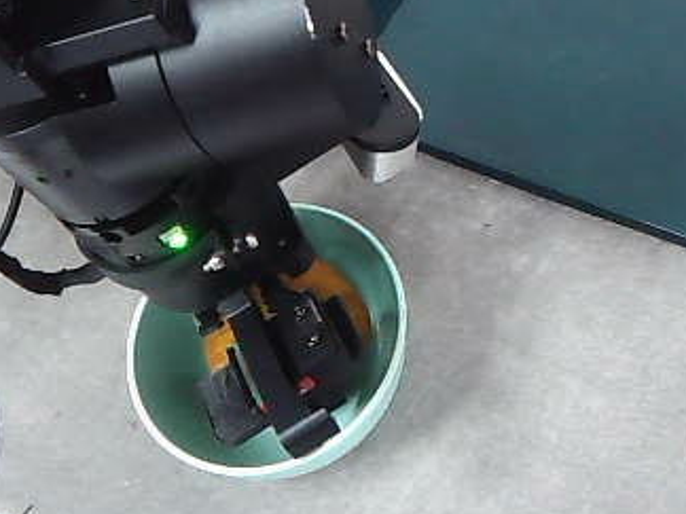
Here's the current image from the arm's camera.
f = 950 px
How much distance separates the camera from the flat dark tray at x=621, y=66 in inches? ~18.6 in
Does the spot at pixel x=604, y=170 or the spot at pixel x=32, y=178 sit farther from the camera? The spot at pixel x=604, y=170
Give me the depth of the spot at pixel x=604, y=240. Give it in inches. ~17.2 in
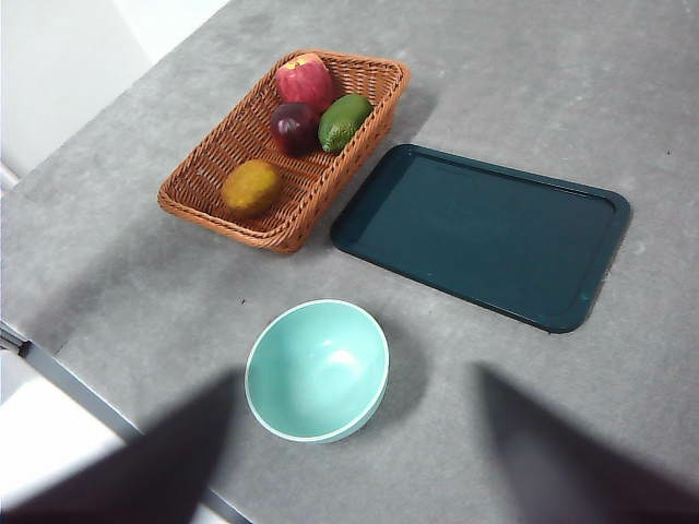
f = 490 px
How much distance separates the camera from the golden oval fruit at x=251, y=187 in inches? ~21.1 in
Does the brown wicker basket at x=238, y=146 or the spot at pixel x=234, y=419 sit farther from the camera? The brown wicker basket at x=238, y=146
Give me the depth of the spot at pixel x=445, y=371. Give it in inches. ~16.7 in
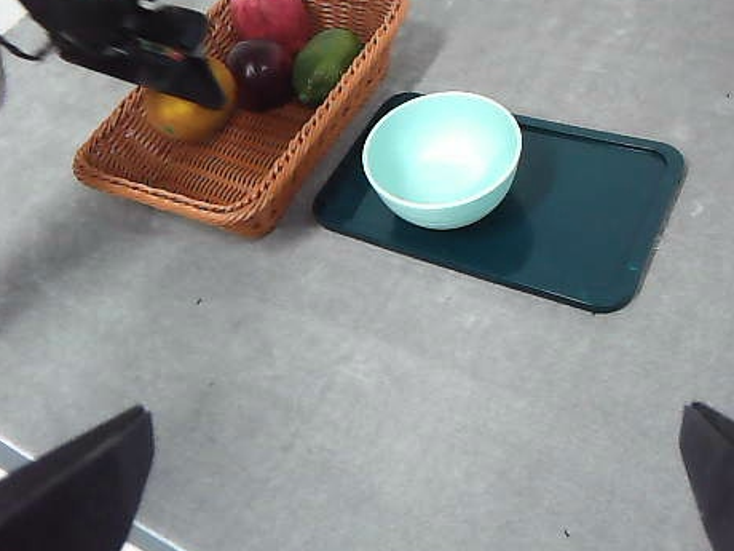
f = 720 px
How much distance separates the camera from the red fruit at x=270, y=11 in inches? ~26.0 in
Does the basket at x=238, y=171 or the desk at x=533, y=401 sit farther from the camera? The basket
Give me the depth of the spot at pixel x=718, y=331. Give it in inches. ~18.1 in
